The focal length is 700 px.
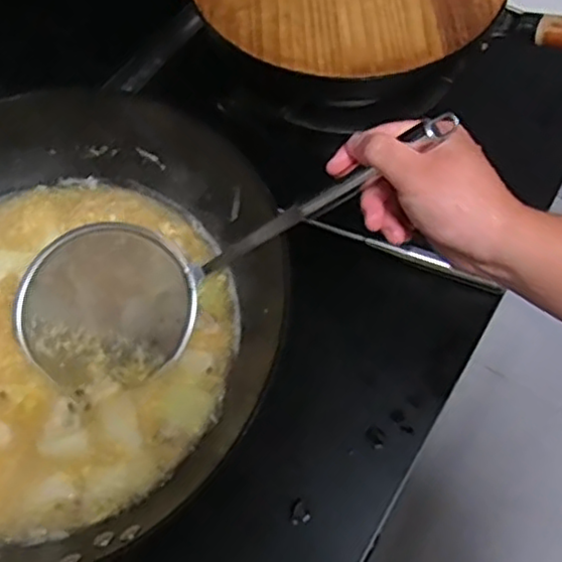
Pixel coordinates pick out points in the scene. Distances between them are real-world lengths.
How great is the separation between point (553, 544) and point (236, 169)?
1.07 m

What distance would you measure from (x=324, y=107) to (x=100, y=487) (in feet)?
1.41

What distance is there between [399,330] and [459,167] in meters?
0.27

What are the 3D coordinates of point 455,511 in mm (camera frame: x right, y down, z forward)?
(324, 425, 1323)

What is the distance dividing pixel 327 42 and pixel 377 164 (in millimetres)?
247

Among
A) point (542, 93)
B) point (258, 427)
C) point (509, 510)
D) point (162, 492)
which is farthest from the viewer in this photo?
point (509, 510)

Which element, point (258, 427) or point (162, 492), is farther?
point (258, 427)

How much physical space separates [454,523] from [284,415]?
0.83m

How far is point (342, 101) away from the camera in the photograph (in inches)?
28.07

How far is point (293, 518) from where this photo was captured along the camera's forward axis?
23.06 inches

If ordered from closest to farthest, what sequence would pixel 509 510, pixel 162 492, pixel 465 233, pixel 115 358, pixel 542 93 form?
pixel 465 233, pixel 162 492, pixel 115 358, pixel 542 93, pixel 509 510

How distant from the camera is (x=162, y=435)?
494 mm

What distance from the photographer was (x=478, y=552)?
4.212 ft

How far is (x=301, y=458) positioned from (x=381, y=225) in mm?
257

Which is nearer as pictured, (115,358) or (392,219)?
(392,219)

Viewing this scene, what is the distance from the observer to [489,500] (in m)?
1.33

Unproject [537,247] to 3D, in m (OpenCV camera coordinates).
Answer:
(0.143, -0.019, 0.386)

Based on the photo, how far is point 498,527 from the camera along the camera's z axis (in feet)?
4.29

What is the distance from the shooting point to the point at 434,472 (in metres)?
1.36

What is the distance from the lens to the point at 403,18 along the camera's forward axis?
0.62m

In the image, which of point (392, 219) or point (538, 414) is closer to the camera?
point (392, 219)

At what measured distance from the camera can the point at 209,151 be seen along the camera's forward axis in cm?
53.1

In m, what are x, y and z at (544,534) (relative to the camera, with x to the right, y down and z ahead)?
(0.476, 0.456, 1.289)
